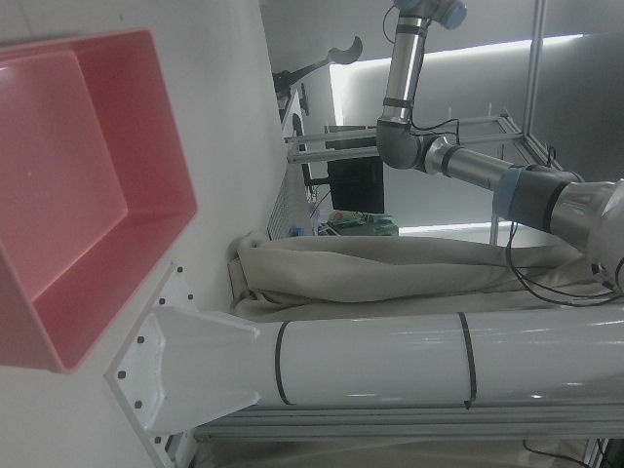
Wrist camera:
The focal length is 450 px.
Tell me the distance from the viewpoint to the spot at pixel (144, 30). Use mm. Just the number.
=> 517
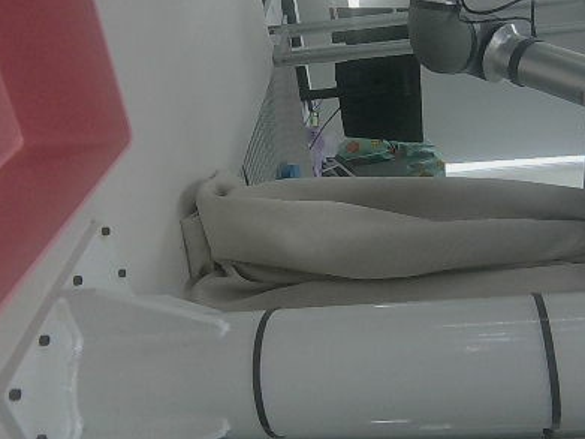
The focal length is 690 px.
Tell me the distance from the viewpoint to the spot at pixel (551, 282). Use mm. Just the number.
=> 991
